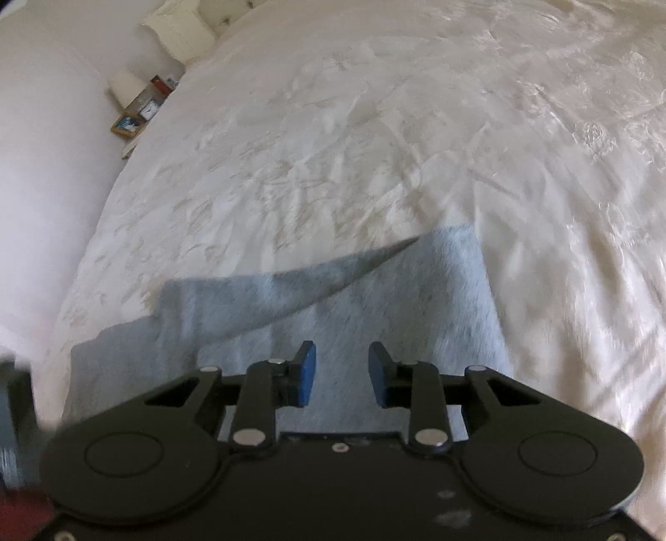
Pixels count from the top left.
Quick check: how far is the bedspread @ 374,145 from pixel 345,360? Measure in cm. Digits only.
23.9
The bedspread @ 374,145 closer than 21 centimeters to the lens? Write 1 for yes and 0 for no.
0
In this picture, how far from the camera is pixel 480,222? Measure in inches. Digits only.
9.3
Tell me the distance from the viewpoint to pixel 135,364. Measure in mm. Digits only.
371
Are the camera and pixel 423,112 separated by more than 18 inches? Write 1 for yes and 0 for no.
0
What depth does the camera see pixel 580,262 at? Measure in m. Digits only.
0.182
